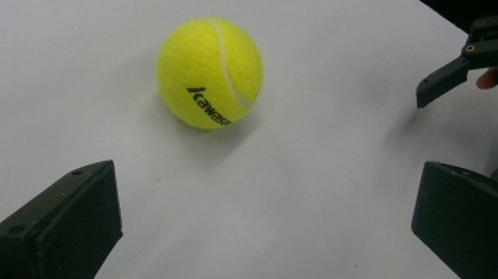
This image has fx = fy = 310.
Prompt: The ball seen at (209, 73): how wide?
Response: Roughly 6.1 centimeters.

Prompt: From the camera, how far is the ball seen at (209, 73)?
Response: It's about 16.4 centimeters away.

